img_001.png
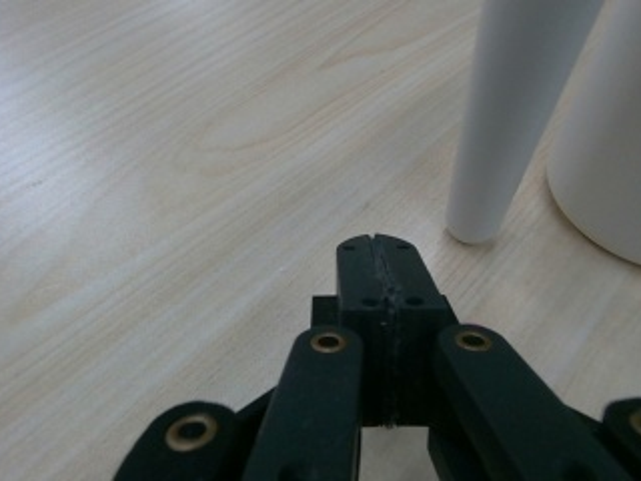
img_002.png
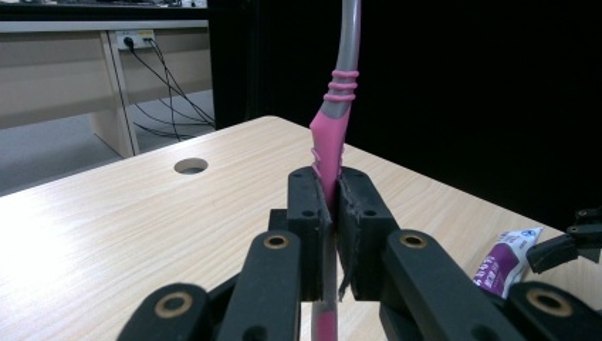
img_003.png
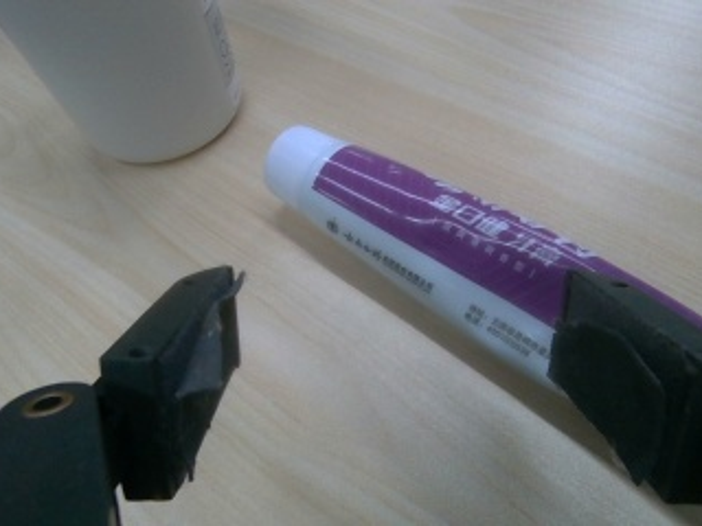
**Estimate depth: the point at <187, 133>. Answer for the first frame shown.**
Approximately 18.5 centimeters.

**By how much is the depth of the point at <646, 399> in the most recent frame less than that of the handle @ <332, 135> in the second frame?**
2.2 centimeters.

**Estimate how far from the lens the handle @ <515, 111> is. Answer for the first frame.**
Approximately 9.4 centimeters.

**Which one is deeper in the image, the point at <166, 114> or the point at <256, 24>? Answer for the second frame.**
The point at <166, 114>.

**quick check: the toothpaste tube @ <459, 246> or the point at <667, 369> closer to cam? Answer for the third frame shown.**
The point at <667, 369>.

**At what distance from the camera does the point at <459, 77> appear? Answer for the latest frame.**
Approximately 21.3 centimeters.

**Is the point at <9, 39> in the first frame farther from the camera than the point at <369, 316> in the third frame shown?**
Yes.

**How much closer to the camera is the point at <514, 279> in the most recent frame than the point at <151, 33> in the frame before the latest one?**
130.7 centimeters.

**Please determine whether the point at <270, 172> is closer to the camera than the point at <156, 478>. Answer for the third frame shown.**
No.

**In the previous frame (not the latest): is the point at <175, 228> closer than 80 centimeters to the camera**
Yes.

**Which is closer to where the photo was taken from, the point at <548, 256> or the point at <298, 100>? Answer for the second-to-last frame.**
The point at <548, 256>.

